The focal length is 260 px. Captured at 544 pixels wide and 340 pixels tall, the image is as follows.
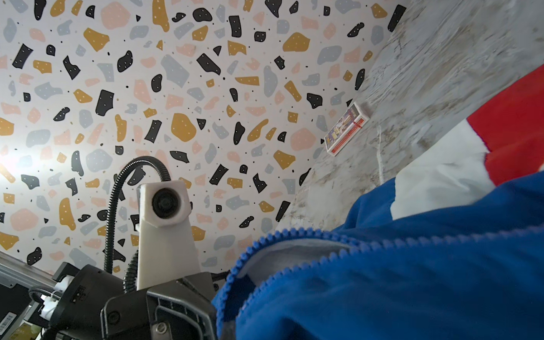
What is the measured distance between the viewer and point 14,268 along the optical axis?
1.730 feet

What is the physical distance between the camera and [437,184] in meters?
0.210

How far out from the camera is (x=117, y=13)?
1.812ft

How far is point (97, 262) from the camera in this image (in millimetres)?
589

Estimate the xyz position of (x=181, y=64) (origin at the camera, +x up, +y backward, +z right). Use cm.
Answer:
(22.6, -58.9, -21.2)

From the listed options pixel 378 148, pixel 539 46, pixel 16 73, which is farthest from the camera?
pixel 16 73

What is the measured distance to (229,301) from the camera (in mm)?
106

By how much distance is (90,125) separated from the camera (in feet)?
1.845

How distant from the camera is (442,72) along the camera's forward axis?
1.271 ft

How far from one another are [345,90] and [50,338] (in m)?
0.674

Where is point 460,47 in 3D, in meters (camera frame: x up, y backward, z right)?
(0.147, -0.384, 0.240)

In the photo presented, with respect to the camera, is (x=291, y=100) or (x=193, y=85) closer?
(x=193, y=85)

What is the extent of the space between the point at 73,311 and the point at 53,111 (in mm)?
541

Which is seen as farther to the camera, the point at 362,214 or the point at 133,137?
the point at 133,137

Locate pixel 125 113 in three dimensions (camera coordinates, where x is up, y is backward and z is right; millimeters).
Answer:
(124, -576, -345)

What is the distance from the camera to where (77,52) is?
54.4cm

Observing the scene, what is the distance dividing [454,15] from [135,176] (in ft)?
2.158

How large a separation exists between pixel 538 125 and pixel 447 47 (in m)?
0.221

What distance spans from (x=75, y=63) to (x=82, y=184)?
0.258m

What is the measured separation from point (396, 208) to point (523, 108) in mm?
125

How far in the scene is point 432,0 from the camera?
1.706 ft

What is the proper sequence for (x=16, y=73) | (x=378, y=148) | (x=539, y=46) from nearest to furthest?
1. (x=539, y=46)
2. (x=378, y=148)
3. (x=16, y=73)
